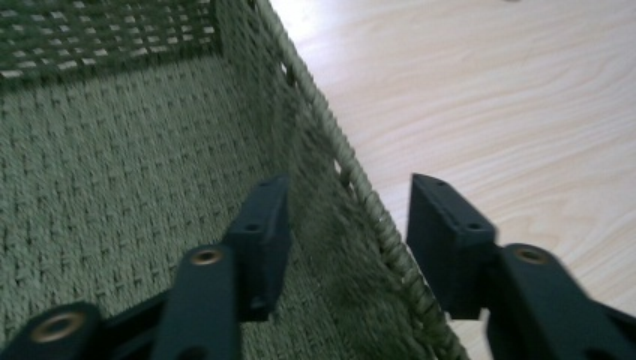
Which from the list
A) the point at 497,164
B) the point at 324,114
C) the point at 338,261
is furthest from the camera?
the point at 497,164

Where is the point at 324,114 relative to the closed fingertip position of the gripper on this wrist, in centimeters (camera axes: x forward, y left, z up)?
(0.0, 0.8, 2.9)

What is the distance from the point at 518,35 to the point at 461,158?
0.662ft

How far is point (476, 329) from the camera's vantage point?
20.1cm

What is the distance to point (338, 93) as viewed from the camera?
11.16 inches

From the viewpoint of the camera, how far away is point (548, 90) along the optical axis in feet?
1.046

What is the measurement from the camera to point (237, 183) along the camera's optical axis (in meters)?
0.227

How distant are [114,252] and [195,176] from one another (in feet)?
0.222

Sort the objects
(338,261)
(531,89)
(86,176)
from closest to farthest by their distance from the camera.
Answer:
(338,261) → (86,176) → (531,89)

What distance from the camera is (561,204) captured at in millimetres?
254

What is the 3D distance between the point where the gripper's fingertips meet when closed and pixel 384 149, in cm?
15.7

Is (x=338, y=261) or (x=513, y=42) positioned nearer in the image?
(x=338, y=261)

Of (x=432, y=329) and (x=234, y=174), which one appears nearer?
(x=432, y=329)

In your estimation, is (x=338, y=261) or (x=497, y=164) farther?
(x=497, y=164)

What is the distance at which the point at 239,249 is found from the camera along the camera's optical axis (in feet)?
0.240

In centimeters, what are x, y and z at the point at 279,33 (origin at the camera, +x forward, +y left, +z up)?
(14.1, 1.6, 6.4)

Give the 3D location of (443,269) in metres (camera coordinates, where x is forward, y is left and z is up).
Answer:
(0.079, -0.031, -0.022)

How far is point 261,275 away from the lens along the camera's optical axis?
0.074 m

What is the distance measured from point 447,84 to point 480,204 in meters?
0.124

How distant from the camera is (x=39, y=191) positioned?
0.687ft

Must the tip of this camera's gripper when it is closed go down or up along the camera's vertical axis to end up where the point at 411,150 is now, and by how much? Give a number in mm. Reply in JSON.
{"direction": "up", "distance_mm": 30}

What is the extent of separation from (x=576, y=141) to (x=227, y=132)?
1.000ft

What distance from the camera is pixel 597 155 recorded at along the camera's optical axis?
0.285 meters

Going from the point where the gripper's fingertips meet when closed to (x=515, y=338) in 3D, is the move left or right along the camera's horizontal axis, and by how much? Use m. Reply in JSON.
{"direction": "right", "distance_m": 0.026}

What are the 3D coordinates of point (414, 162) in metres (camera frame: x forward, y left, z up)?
(0.257, -0.078, 0.013)

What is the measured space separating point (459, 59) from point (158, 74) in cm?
28.2

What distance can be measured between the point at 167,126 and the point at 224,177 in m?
0.062
